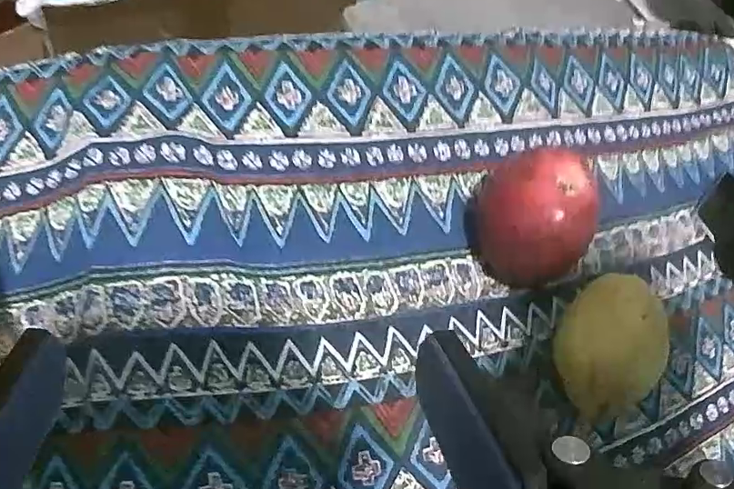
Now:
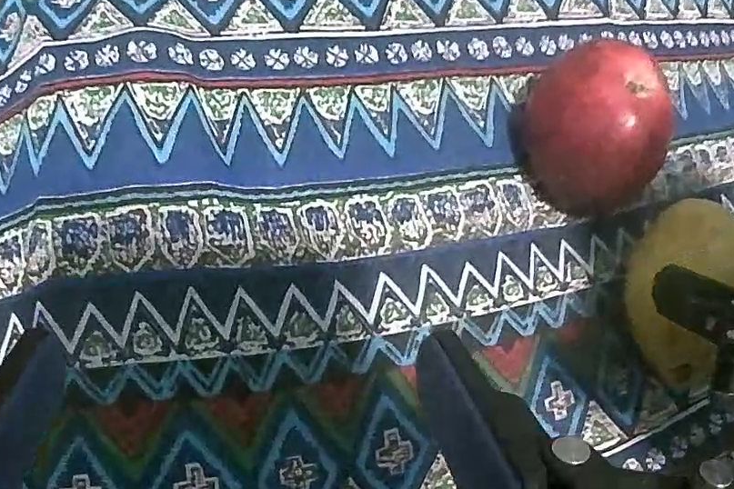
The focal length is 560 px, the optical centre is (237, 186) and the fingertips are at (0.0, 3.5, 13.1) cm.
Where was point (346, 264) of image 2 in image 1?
[330, 325]
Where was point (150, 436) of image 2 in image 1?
[182, 453]
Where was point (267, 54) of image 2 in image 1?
[271, 157]
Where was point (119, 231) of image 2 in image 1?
[157, 296]
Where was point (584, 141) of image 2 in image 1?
[521, 232]
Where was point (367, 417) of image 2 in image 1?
[345, 441]
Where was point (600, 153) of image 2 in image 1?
[533, 241]
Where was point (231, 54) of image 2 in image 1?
[243, 155]
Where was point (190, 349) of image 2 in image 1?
[212, 387]
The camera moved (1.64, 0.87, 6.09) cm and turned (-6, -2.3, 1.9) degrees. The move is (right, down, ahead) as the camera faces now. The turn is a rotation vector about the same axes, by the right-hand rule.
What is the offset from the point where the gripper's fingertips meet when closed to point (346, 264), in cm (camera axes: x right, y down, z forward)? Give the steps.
Match in image 1: (330, 325)
Lens distortion: small
Without the rotation = (330, 325) rotated by (6, 2.3, -1.9) degrees = (355, 261)
Parallax in x = 355 - 346 = 9 px, too small to triangulate
Depth ≈ 20.3 cm
Right of the camera ≈ 4.1 cm
Down from the camera ≈ 2.9 cm
From the fingertips = (right, down, depth) - fingertips = (4.1, 2.9, 20.3) - (0.0, 3.5, 13.1) = (4.1, -0.6, 7.2) cm
Between the fingers? no
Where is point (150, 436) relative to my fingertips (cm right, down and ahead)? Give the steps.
Match in image 1: (182, 453)
Lens distortion: large, but it mostly cancels out here
Without the rotation = (182, 453) rotated by (6, 2.3, -1.9) degrees = (214, 385)
Parallax in x = 214 - 150 = 64 px
Pixels from centre = 214 - 237 = -23 px
Depth = (focal length × move right - pixels from centre × move ahead) / parallax = (560 × 1.64 - (-23) × 6.09) / 64 = (918.4 - (-140.07)) / 64 = 1058.47 / 64 = 16.5 cm
Right of the camera ≈ -2.8 cm
Down from the camera ≈ 8.1 cm
From the fingertips = (right, down, depth) - fingertips = (-2.8, 8.1, 16.5) - (0.0, 3.5, 13.1) = (-2.8, 4.6, 3.4) cm
Between the fingers? no
